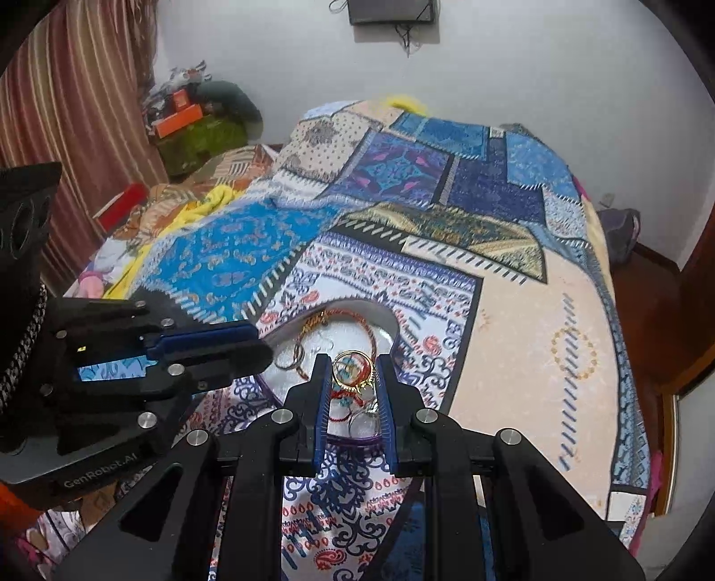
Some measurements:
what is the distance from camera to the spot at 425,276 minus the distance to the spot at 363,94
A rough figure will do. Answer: Depth difference is -92 centimeters.
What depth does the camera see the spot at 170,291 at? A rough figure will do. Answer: I'd estimate 25 centimeters.
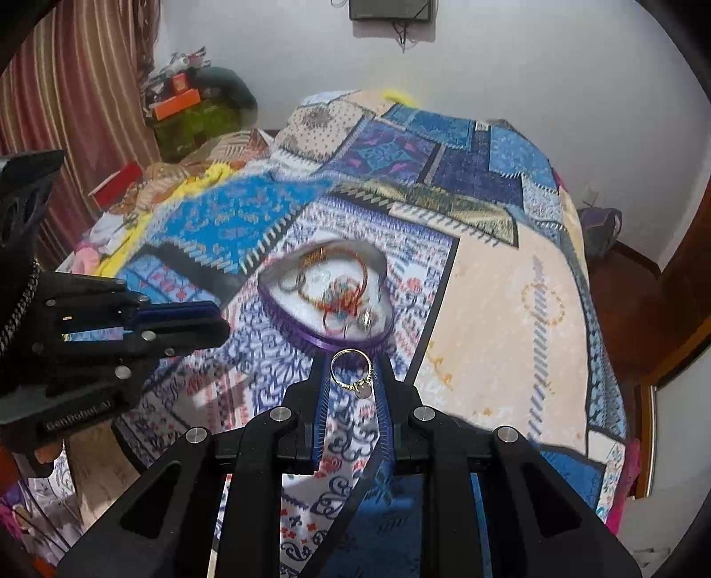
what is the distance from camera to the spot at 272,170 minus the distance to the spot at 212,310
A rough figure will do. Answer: Depth difference is 33 centimeters.
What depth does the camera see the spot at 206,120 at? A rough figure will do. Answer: I'd estimate 125 centimeters.
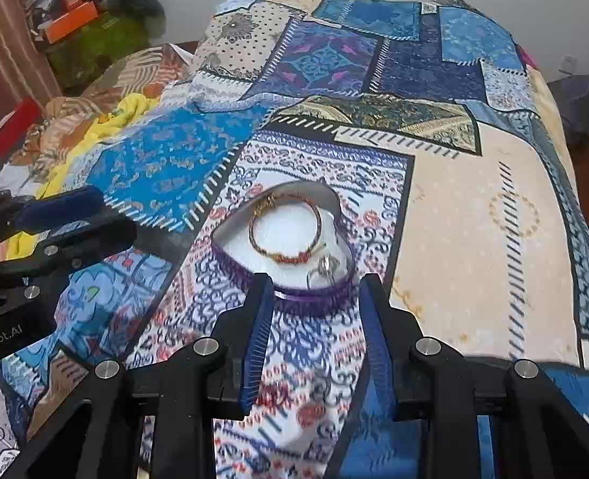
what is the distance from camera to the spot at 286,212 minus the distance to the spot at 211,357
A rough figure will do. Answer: Depth difference is 18 centimeters.
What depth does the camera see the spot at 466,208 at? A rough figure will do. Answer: I'd estimate 27 centimeters.
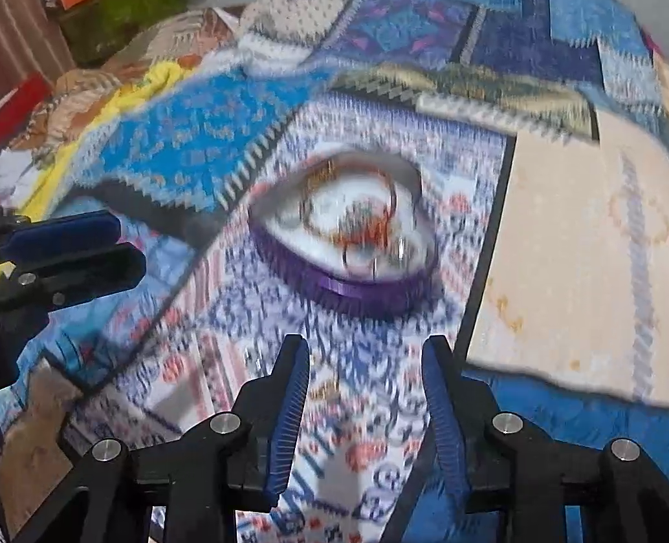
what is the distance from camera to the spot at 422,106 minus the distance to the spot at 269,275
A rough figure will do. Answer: Depth difference is 8 centimeters.
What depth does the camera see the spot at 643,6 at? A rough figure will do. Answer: I'd estimate 86 centimeters.
